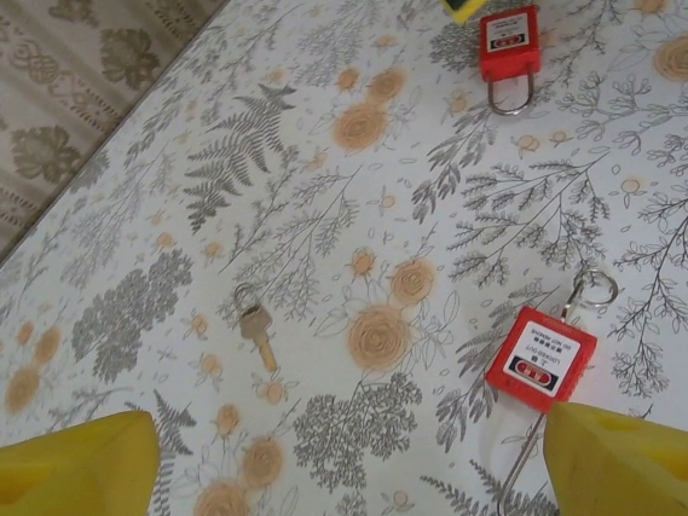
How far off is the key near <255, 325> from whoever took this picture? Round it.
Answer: 33 cm
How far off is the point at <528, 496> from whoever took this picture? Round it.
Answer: 23 cm
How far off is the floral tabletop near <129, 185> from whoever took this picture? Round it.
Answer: 46 cm
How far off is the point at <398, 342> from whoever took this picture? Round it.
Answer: 29 cm
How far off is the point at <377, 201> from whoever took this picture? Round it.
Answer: 34 cm
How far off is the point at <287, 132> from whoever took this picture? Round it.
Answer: 40 cm
